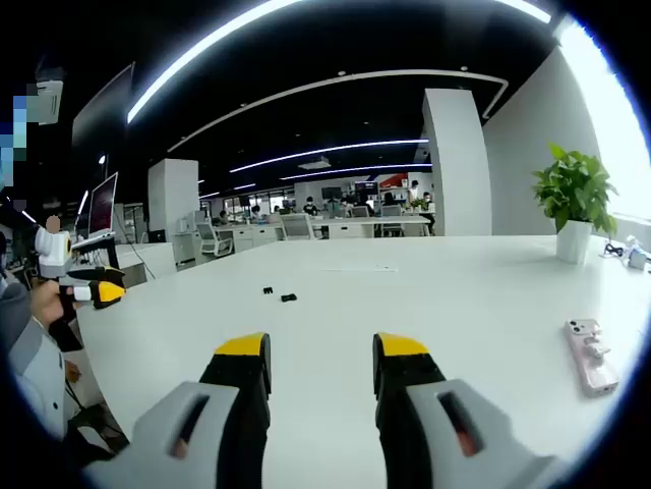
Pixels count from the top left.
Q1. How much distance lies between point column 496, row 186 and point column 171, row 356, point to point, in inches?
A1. 162.7 inches

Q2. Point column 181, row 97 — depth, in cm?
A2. 208.7 centimetres

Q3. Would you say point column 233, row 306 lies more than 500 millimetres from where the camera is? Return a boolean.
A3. false

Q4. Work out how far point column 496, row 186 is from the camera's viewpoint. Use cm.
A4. 268.0 centimetres

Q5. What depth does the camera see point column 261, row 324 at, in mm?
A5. 313 millimetres

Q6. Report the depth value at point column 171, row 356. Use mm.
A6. 205 millimetres

